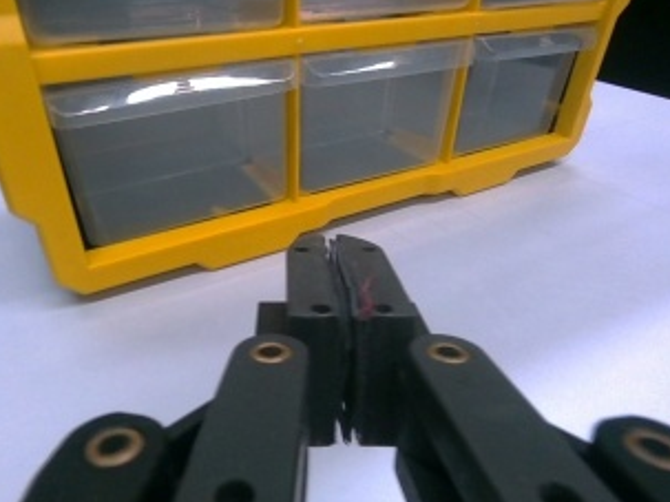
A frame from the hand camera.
The real-world distance between the point at (346, 105) and the point at (664, 217) is approximately 9.3 inches.
The real-world distance between the point at (76, 390) and the point at (91, 34) is approximately 5.8 inches.
The real-world distance between the point at (403, 317) and the point at (573, 383) is approximately 6.5 inches.
From the lens, the point at (664, 217) is about 13.9 inches away.
Of the point at (602, 47) and the point at (573, 383), the more distant from the viewpoint is the point at (602, 47).
Checking the point at (91, 34) against the point at (346, 105), the farther from the camera turns out to be the point at (346, 105).
The point at (76, 390) is at a depth of 7.4 inches.
In this image, the depth of the point at (403, 317) is roughly 3.3 inches.
